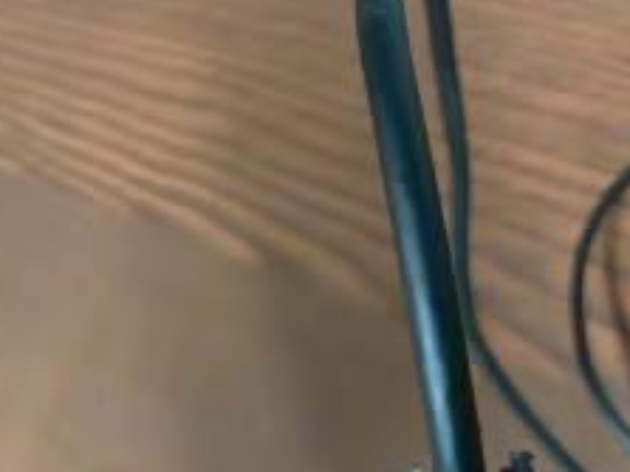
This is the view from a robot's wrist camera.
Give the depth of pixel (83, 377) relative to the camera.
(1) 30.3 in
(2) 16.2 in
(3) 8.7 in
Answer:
(2)
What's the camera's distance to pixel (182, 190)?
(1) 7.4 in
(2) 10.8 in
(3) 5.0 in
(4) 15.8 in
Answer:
(4)
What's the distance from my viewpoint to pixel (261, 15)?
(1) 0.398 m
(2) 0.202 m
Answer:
(1)
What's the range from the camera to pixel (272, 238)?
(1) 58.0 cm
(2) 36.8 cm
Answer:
(2)
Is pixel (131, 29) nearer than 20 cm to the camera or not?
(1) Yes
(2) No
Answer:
(2)
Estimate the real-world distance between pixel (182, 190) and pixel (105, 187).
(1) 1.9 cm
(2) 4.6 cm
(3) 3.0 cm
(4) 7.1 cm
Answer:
(2)
